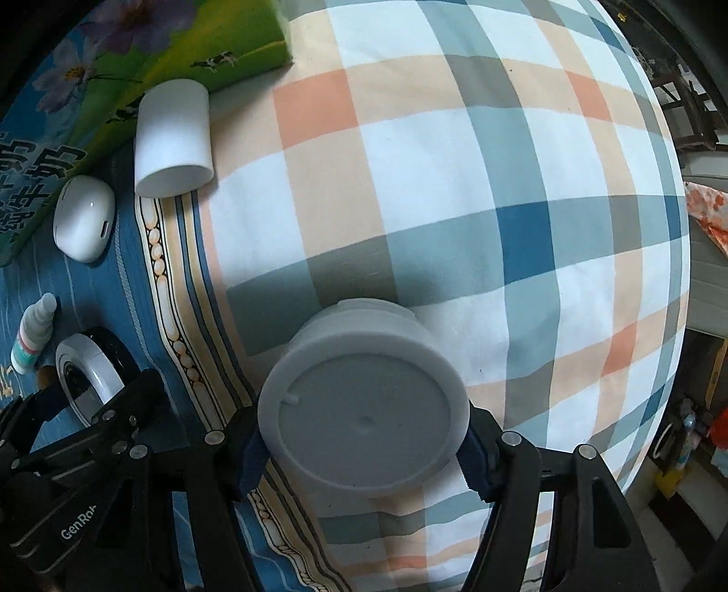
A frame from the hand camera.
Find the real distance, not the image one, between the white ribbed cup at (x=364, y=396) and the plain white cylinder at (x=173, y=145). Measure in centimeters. I get 10.5 cm.
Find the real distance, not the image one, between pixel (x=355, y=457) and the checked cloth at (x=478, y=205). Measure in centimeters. I get 10.5 cm.
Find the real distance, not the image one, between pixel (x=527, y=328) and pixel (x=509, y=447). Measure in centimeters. I get 6.5 cm.
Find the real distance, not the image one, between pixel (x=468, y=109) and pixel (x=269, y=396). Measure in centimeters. I get 13.6 cm.
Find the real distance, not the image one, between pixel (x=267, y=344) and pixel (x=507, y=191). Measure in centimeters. I get 12.3 cm.
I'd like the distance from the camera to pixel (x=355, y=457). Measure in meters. 0.081 m.
